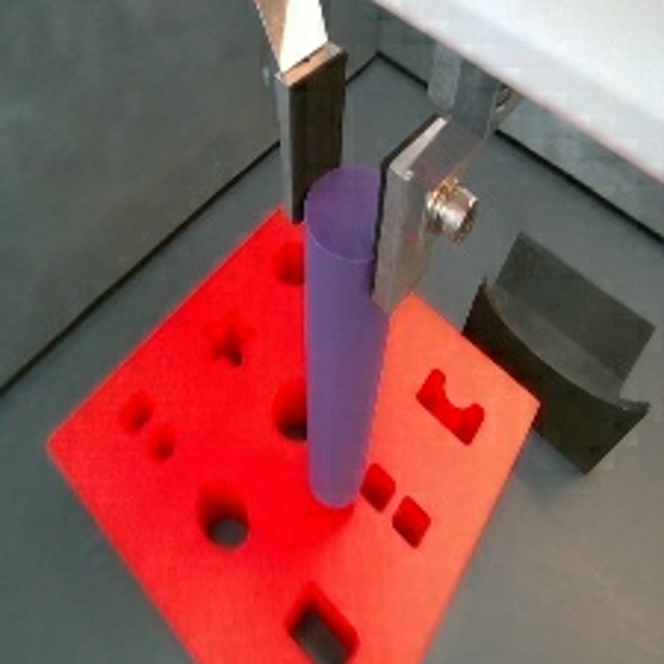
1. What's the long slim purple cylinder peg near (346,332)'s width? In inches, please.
About 1.2 in
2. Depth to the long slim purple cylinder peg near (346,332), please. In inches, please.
About 6.8 in
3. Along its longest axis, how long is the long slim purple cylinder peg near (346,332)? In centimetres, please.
About 15.2 cm
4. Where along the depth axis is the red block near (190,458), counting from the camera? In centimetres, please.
About 28.1 cm
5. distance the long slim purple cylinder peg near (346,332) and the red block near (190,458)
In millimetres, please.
About 152 mm
